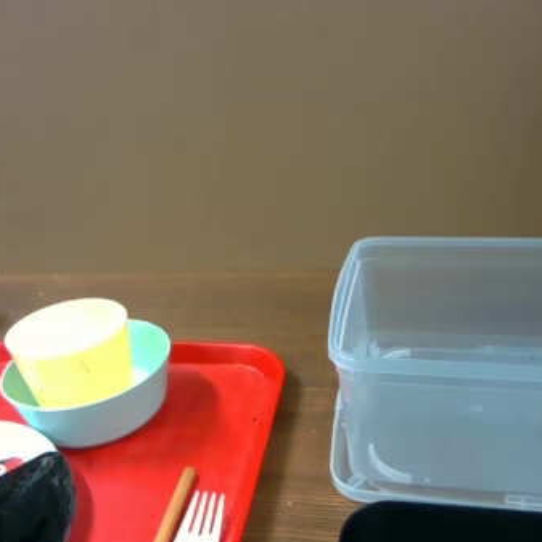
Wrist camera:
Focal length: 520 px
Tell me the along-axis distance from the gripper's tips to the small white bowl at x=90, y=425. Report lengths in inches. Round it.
8 inches along the approach axis.
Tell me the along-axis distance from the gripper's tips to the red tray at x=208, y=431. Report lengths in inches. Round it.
9 inches along the approach axis.
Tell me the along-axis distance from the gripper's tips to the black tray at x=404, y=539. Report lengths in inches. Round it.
5 inches along the approach axis.
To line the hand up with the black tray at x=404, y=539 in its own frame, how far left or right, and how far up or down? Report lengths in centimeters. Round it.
To center the black tray at x=404, y=539 on the tool axis, the gripper moves 4 centimeters right and 16 centimeters down.
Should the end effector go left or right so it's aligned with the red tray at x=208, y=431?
Left!
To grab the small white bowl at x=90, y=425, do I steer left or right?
Left!
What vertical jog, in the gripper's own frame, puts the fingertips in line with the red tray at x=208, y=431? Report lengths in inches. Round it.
For the arm to point straight at the red tray at x=208, y=431, its up/down shift in the gripper's own frame is 7 inches down.
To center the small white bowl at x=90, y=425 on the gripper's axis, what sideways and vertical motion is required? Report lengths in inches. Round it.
Move the gripper 6 inches left and 6 inches down.
